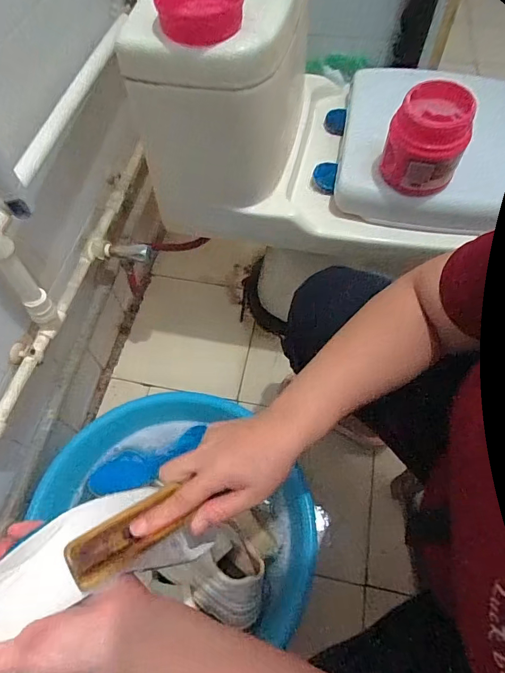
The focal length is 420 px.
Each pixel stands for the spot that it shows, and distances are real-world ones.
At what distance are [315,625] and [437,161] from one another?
0.751 meters

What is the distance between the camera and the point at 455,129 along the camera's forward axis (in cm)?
50.0

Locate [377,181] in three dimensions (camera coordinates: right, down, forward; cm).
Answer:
(18.3, -22.8, 61.2)

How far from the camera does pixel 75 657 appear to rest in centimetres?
26.9

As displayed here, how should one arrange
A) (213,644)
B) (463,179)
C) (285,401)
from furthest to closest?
(463,179) → (285,401) → (213,644)

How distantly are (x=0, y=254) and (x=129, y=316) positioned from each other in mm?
500

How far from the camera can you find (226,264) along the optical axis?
115.6cm

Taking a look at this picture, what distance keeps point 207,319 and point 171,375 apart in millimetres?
166

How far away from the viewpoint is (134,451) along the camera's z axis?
78.1 centimetres

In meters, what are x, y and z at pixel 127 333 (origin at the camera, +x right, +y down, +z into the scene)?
(-0.305, -0.007, 1.021)

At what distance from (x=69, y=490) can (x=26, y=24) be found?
2.516 ft

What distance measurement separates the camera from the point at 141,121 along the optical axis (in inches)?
29.81

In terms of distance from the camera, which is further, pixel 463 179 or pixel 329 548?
pixel 329 548

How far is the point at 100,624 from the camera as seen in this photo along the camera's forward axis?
283 mm

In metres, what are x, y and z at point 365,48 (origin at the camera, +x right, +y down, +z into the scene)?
(0.298, -0.761, 1.104)

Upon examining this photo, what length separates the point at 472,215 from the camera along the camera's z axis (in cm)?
58.7

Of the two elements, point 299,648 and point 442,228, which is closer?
point 442,228

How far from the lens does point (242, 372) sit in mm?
985

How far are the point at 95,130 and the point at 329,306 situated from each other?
21.83 inches

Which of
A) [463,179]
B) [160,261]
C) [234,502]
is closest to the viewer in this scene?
[234,502]

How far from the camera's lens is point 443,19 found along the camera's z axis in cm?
92.4

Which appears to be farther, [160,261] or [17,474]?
[160,261]

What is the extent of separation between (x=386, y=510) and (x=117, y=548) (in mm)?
648
